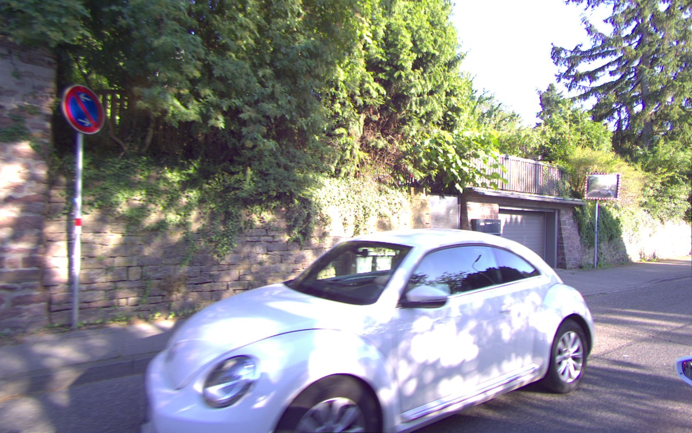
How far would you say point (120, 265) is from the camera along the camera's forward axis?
201 inches

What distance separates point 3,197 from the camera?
14.2 ft

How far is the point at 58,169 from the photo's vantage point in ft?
16.2

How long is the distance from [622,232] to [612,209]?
1.24m

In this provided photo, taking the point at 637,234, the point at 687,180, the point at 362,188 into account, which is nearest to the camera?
the point at 362,188

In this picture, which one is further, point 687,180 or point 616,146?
point 616,146

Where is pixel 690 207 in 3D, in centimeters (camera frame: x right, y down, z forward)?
(1945, -62, 2016)

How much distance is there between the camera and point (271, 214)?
21.3 feet

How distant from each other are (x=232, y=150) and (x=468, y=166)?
571 centimetres

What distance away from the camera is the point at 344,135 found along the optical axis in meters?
7.39

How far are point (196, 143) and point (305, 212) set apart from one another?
87.6 inches

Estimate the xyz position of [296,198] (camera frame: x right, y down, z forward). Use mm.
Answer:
(-998, -369, 6789)

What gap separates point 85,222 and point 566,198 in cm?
1323

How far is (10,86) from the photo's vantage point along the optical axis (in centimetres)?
445

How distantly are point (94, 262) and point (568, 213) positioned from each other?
46.2 ft

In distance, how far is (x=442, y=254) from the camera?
2802 millimetres

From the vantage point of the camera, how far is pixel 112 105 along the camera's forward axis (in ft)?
16.1

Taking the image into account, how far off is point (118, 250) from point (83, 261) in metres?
0.41

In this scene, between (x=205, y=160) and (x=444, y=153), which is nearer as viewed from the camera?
(x=205, y=160)

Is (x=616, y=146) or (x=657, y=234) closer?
(x=657, y=234)

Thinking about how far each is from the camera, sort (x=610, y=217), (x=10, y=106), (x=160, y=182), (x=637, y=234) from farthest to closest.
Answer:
1. (x=637, y=234)
2. (x=610, y=217)
3. (x=160, y=182)
4. (x=10, y=106)

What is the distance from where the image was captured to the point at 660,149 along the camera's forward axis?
1743 centimetres

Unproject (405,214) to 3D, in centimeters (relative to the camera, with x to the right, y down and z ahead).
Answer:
(134, -10, 840)
